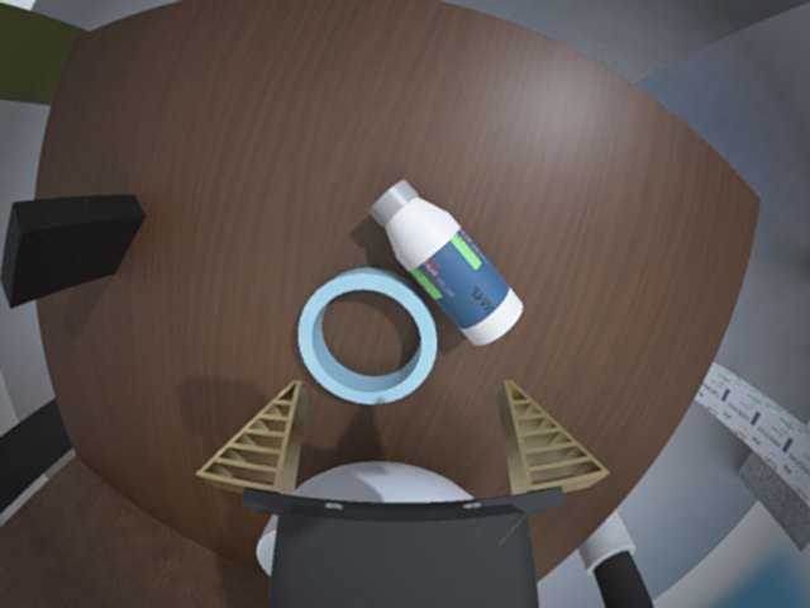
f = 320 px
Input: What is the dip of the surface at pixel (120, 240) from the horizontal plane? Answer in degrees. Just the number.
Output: 90
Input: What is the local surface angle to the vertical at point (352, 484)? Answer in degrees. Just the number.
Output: 10
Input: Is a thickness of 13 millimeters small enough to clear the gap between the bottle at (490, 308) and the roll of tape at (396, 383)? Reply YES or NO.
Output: NO.
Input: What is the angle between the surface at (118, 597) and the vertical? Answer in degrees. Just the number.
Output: 0
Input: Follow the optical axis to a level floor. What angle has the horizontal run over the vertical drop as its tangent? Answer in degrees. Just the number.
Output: 16
